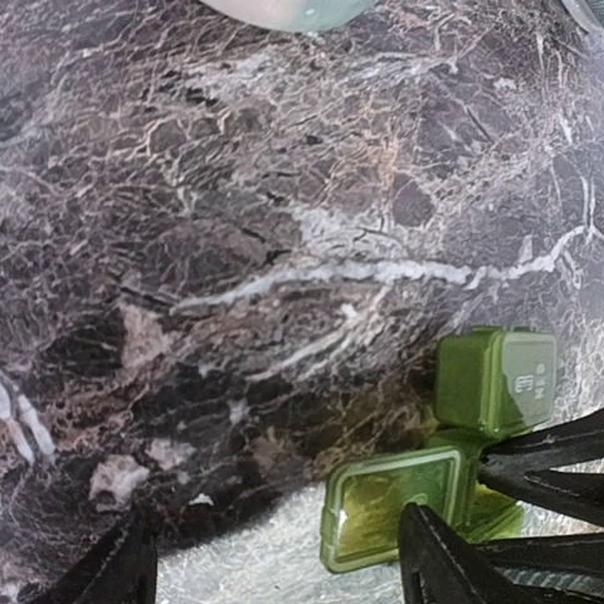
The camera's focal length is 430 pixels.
**The flipped lid @ 386,503 right of the gripper?
A) Yes
B) No**
A) Yes

**The box @ 496,378 right of the gripper?
A) Yes
B) No**
A) Yes

**How far forward of the tool tip is the box @ 496,378, along the tool axis?**
22 millimetres.

**Compute the depth of the flipped lid @ 386,503 in camera coordinates.
A) 91 millimetres
B) 43 millimetres
C) 194 millimetres
D) 414 millimetres**
A) 91 millimetres

**I'd like to know the vertical offset, gripper frame, from my fingers' line to the box @ 496,378.
A) down by 28 millimetres
B) up by 28 millimetres**
B) up by 28 millimetres

